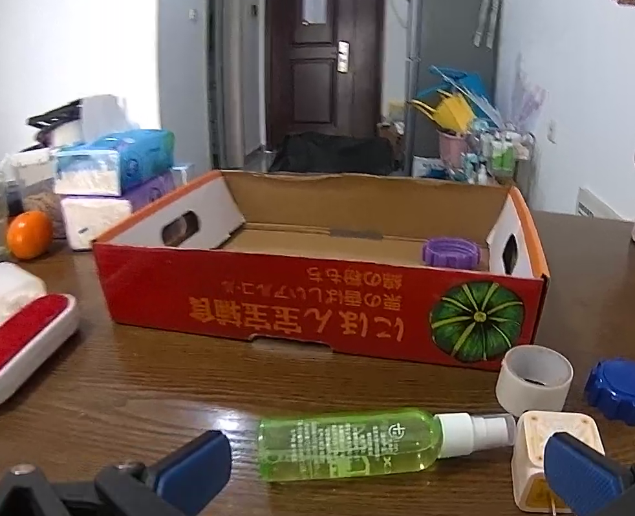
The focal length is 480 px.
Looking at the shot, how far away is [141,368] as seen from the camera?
0.320 metres

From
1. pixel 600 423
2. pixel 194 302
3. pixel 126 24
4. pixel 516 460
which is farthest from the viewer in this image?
pixel 126 24

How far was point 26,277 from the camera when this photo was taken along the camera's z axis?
0.381 m

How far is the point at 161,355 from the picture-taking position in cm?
33.3

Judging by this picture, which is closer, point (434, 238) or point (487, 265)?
point (487, 265)

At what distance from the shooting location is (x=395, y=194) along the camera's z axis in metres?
0.502

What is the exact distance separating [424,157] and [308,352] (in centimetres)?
291.1

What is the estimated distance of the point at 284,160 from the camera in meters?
1.880

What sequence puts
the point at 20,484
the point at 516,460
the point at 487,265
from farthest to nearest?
the point at 487,265
the point at 516,460
the point at 20,484

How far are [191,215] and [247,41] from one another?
4167 millimetres

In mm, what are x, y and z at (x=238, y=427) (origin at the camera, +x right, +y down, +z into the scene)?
(-48, 95, 263)

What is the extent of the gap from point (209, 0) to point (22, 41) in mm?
1434

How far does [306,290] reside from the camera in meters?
0.309

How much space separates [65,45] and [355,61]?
9.114 feet

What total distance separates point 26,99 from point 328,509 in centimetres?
345.5

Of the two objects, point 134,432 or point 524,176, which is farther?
point 524,176

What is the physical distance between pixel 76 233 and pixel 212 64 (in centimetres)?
344.4

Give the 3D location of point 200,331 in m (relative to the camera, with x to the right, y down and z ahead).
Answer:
(-0.089, 0.053, 0.351)

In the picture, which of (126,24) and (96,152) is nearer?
(96,152)

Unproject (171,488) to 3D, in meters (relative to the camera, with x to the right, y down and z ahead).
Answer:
(-0.034, 0.048, 0.093)

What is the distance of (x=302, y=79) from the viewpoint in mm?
4592

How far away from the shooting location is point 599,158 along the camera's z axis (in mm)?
1278

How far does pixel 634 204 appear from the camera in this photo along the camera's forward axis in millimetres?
1057
